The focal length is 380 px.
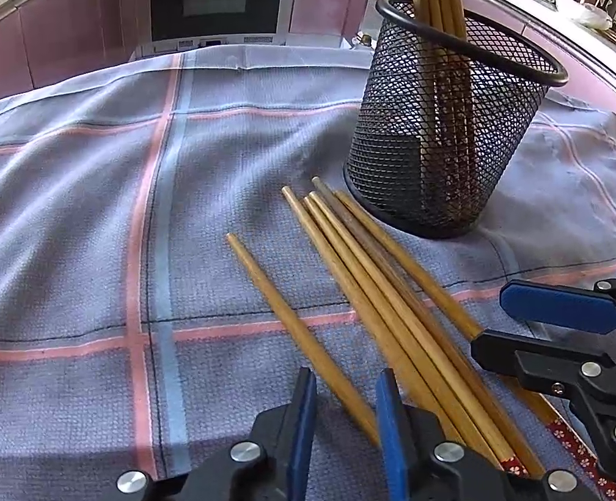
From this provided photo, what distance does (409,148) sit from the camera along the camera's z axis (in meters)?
0.153

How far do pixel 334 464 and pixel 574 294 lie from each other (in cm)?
11.6

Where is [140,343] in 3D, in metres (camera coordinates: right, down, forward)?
(-0.062, 0.033, 0.126)

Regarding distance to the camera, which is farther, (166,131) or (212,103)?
(212,103)

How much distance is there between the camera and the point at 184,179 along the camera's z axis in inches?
7.09

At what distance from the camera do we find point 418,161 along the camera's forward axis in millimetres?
155

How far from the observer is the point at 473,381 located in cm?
12.9

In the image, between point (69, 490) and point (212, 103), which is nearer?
point (69, 490)

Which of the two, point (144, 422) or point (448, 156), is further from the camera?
point (448, 156)

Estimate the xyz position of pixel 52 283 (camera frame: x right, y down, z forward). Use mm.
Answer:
(-110, 11, 134)

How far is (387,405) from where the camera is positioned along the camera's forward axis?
0.093 meters

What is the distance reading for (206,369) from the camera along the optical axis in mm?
124

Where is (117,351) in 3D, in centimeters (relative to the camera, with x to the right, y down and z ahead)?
(-7.1, 3.5, 12.2)

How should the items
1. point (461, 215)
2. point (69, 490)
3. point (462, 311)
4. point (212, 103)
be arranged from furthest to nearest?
point (212, 103) → point (461, 215) → point (462, 311) → point (69, 490)

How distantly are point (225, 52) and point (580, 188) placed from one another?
0.303m

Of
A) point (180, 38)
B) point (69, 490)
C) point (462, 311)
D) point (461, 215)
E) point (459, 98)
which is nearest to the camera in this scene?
point (69, 490)

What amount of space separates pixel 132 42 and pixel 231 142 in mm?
2205

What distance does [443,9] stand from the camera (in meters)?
0.152

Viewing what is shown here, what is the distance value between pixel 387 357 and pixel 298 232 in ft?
0.225

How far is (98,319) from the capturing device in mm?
128

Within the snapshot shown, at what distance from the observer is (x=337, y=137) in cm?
21.4

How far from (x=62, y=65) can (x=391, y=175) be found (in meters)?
1.225
